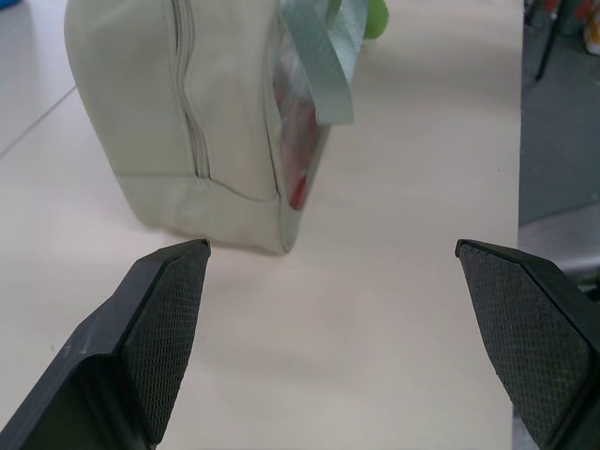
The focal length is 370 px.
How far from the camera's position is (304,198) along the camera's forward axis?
253 millimetres

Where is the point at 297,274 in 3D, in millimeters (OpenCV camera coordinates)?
(-2, 29, 226)

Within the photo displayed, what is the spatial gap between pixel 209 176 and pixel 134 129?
4.1 centimetres

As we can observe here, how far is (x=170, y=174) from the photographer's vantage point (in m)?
0.192

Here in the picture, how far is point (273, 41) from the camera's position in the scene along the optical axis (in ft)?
0.487

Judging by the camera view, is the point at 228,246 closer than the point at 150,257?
No

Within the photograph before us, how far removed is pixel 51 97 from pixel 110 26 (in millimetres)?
243

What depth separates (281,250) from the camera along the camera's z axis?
0.229 meters

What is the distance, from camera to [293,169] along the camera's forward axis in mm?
216

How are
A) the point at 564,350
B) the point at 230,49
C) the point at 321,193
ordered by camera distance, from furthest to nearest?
the point at 321,193, the point at 230,49, the point at 564,350

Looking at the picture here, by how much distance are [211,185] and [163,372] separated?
0.428ft

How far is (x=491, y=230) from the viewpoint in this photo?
248mm

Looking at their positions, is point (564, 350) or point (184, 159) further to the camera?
point (184, 159)

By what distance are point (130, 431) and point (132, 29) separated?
14.1 centimetres

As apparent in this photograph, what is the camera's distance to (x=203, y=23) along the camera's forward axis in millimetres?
143

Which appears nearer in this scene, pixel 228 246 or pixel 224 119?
pixel 224 119

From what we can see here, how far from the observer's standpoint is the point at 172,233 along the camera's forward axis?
0.792ft

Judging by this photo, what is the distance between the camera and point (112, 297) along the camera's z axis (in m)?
0.067

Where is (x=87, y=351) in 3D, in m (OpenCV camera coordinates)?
(-0.033, 0.020, 0.057)

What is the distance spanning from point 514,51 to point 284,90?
333 mm

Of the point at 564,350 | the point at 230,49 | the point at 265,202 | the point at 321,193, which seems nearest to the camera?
the point at 564,350

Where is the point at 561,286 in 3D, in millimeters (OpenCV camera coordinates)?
(49, 11, 69)
